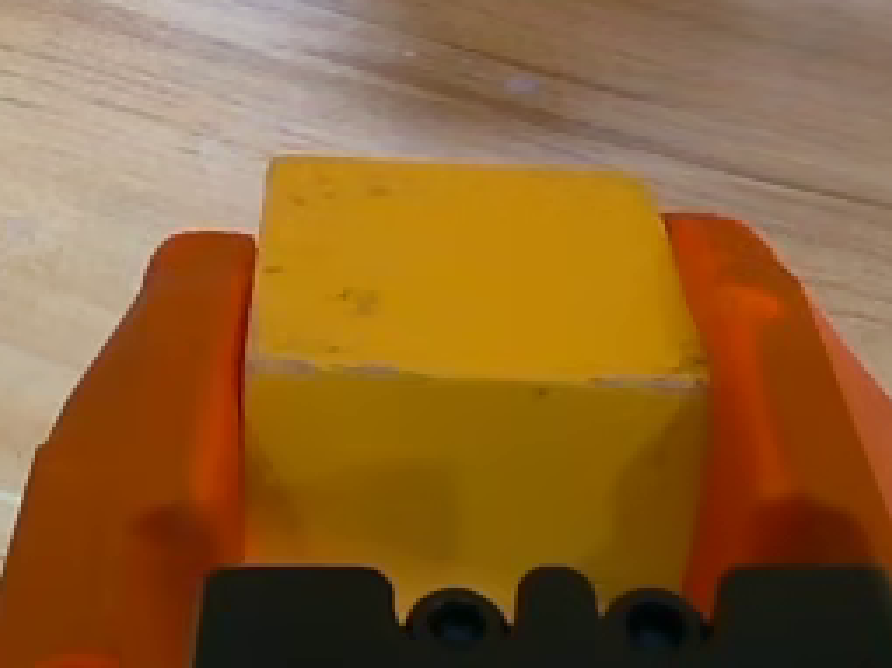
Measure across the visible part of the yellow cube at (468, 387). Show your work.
Physical size ≈ 4.0 cm
Edge pixels: (245, 377), (703, 399)
Size in the image = sqrt((703 - 245)^2 + (399 - 377)^2) = 459 px
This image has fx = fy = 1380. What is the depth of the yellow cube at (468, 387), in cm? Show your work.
Distance from the camera = focal length * physical size / size in the image = 1380 * 4.0 / 459 = 12.0 cm
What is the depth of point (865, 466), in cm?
10.5
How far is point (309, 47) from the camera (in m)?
0.203
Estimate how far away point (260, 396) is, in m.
0.119
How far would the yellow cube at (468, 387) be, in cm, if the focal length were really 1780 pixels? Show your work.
Distance from the camera = focal length * physical size / size in the image = 1780 * 4.0 / 459 = 15.5 cm
